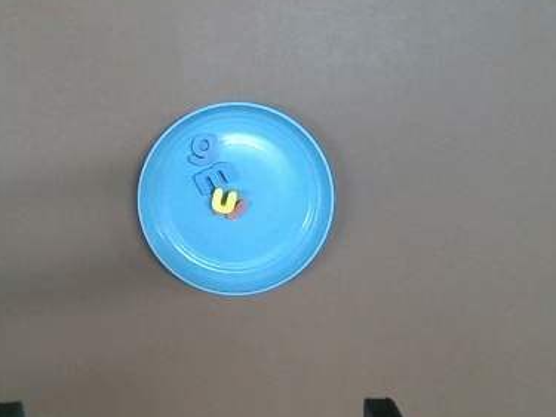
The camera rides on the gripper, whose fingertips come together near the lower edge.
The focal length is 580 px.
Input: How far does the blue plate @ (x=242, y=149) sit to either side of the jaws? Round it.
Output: To line the gripper up with the blue plate @ (x=242, y=149), it needs to move 2 centimeters to the right.
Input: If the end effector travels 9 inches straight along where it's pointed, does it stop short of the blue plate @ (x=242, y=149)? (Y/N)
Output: Y
